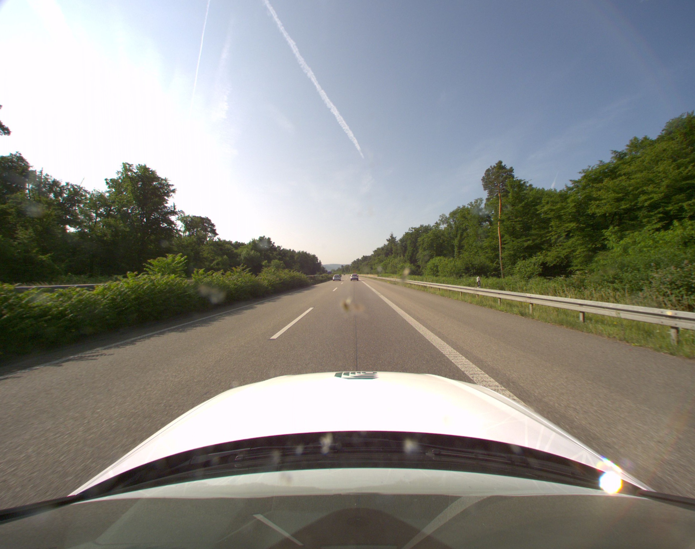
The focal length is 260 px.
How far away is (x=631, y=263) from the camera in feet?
31.9

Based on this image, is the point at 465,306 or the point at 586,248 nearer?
the point at 465,306

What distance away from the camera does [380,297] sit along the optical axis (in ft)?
55.9

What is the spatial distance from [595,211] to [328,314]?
3148 centimetres

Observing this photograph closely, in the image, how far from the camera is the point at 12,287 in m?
5.38

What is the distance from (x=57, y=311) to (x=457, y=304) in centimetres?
1341

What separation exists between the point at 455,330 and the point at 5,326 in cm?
953

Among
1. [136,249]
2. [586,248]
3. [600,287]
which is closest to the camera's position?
[600,287]

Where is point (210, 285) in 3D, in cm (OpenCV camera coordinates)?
(-660, 58, 1208)

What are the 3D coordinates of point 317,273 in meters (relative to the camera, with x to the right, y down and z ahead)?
(-7.25, 0.11, 53.22)

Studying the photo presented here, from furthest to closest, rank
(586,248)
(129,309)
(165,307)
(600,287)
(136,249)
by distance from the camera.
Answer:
(136,249)
(586,248)
(600,287)
(165,307)
(129,309)

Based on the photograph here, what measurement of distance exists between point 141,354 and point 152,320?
412cm

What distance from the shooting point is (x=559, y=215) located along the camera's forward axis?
34.9m

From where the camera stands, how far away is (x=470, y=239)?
173 feet

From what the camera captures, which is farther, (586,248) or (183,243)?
(183,243)

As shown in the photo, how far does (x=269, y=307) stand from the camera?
12647mm

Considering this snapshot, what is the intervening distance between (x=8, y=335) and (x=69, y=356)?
1286 mm

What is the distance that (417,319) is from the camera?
8.50m

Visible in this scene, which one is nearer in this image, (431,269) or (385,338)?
(385,338)

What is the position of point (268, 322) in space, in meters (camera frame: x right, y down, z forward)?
(-2.74, 1.60, 8.49)

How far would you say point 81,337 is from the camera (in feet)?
20.2

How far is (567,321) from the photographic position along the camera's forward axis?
705 cm

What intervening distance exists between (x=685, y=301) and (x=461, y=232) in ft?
229
